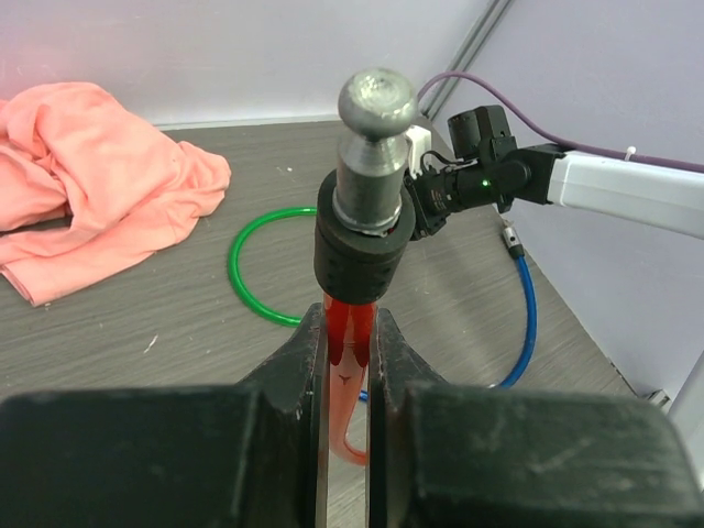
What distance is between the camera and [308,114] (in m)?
0.812

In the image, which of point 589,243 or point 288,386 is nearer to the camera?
point 288,386

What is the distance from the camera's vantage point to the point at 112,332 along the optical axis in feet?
1.532

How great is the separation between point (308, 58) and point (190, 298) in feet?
1.464

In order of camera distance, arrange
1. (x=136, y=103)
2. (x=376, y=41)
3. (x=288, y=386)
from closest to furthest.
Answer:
(x=288, y=386)
(x=136, y=103)
(x=376, y=41)

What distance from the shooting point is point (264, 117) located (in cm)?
77.4

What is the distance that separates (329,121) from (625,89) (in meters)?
0.503

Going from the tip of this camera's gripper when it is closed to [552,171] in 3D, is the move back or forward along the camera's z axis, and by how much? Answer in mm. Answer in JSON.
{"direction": "forward", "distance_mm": 311}

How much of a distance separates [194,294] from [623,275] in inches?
28.05

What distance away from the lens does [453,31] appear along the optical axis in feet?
2.735

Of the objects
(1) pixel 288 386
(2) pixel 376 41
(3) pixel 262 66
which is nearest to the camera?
(1) pixel 288 386

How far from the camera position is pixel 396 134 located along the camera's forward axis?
0.063 metres

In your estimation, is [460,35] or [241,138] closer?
[241,138]

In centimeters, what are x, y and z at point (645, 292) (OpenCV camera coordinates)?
(50.5, 4.6, 73.6)

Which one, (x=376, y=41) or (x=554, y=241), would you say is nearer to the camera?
(x=376, y=41)

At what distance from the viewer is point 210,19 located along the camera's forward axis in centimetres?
57.7

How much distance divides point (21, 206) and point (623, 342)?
36.67 inches

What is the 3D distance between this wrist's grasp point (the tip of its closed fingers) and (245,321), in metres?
0.409

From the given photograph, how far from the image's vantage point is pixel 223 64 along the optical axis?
64.3 centimetres

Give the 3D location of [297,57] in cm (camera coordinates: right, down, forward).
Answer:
(-9.0, -33.9, 70.0)

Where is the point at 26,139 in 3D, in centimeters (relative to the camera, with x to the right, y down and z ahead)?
(-34.7, -13.5, 45.4)

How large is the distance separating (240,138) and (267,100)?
0.094 m

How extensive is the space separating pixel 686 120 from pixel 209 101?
73.1 centimetres

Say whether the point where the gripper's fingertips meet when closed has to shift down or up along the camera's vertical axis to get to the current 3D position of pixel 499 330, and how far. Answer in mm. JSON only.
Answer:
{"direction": "down", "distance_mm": 87}

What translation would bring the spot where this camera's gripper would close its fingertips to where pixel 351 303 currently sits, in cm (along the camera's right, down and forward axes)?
(0.2, -0.8, -5.1)

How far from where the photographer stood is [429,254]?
72.4 centimetres

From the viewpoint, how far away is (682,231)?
390 millimetres
